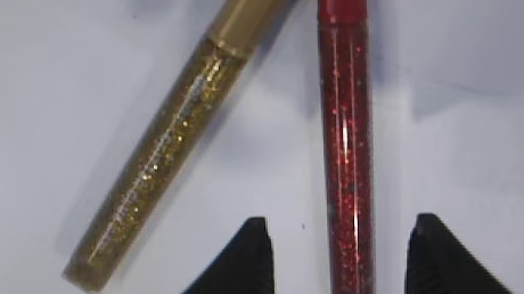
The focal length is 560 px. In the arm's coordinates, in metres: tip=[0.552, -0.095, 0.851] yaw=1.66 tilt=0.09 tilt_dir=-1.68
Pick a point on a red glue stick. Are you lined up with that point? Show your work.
Red glue stick: pixel (346, 125)
Going straight down, the gripper lands at: (347, 141)
Error right in the image ≈ -0.001 m
Error up in the image ≈ 0.005 m
Image right, in the arm's axes = (cos(yaw), sin(yaw)) = (cos(1.66), sin(1.66)) = (-0.089, 0.996)
Image up, in the arm's axes = (-sin(yaw), cos(yaw)) = (-0.996, -0.089)
Move = error right × image right + error up × image up = -0.001 × (-0.089, 0.996) + 0.005 × (-0.996, -0.089) = (-0.005, -0.001) m
Target = tip + move = (0.552, -0.095) + (-0.005, -0.001) = (0.547, -0.096) m
Length of the move = √((-0.005)² + (-0.001)²) = 0.005 m
Lined up (within 0.02 m)? 0.005 < 0.02, so yes
